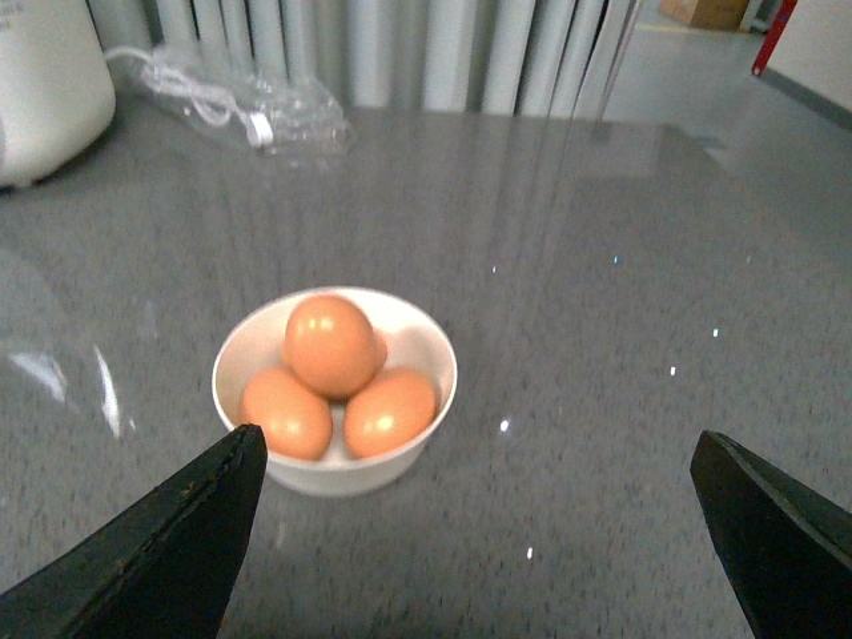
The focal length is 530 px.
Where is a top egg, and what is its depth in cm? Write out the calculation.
Pixel: (333, 352)
Edge pixels: (294, 308), (367, 381)
Size in pixels = √((367 - 294)² + (381 - 308)²) = 103 px
Actual size ≈ 4.9 cm
Depth = focal length × actual size / size in pixels = 530 × 4.9 / 103 = 25.2 cm
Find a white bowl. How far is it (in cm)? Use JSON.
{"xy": [418, 345], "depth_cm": 29.2}
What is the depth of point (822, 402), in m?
0.339
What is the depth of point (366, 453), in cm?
24.2
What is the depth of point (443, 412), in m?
0.243
